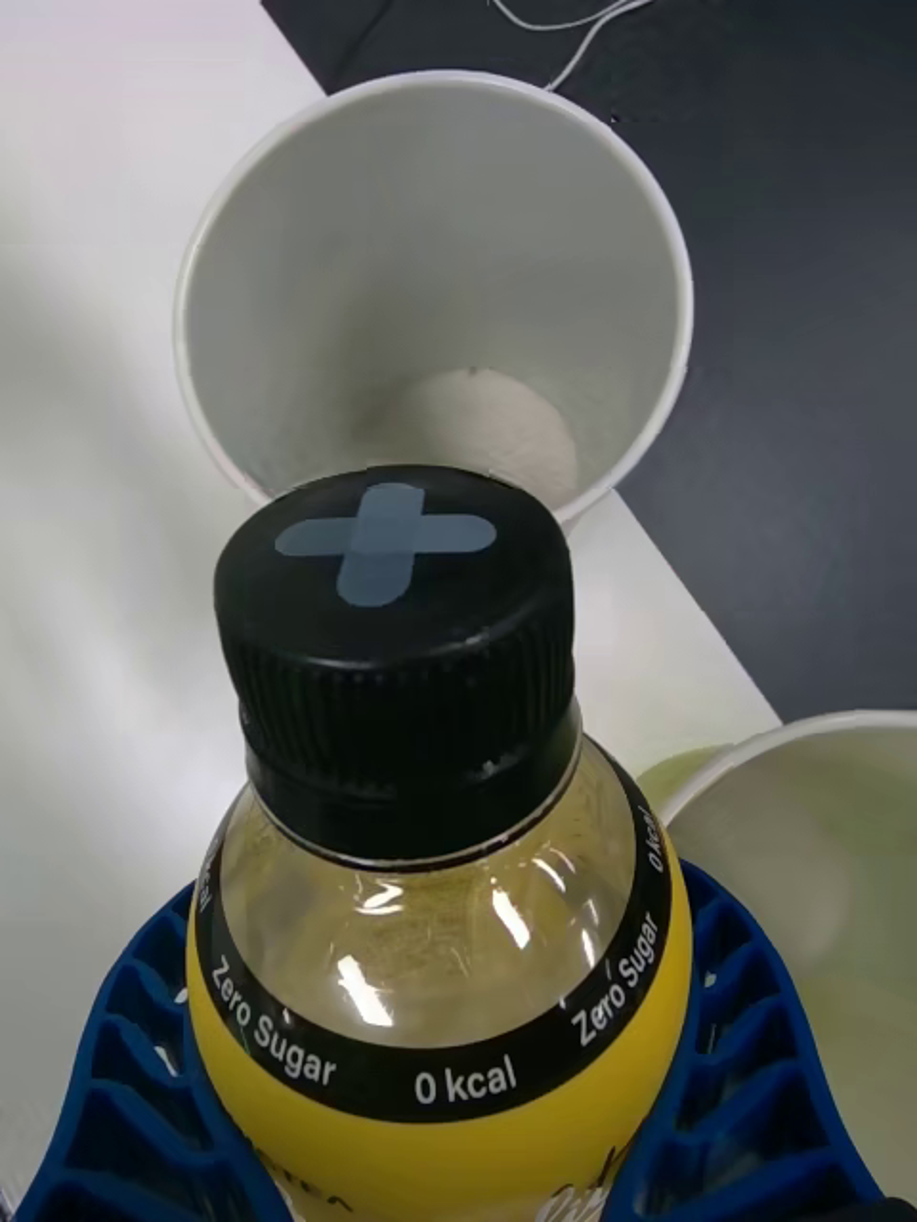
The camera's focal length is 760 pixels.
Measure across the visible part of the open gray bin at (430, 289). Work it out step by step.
Physical size ≈ 20.6 cm
Edge pixels: (181, 274), (691, 312)
Apparent size = sqrt((691 - 181)^2 + (312 - 274)^2) = 511 px
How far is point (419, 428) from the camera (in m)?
0.524
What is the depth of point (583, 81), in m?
1.344
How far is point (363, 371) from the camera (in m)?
0.478
